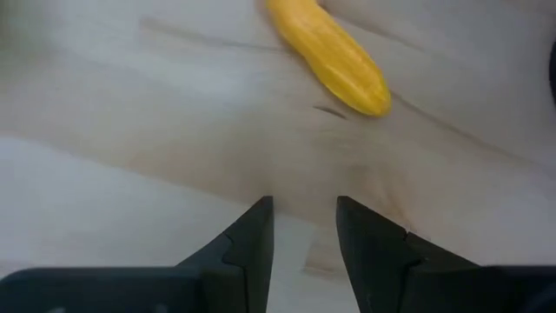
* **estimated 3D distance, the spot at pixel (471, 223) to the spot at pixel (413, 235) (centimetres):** 7.2
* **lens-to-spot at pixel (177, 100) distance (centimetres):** 10.4
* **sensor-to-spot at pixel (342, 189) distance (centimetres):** 11.5
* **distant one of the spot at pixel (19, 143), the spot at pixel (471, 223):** spot at pixel (471, 223)
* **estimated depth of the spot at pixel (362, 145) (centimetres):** 11.5
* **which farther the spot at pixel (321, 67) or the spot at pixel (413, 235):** spot at pixel (321, 67)
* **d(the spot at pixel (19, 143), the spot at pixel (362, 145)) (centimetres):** 12.7
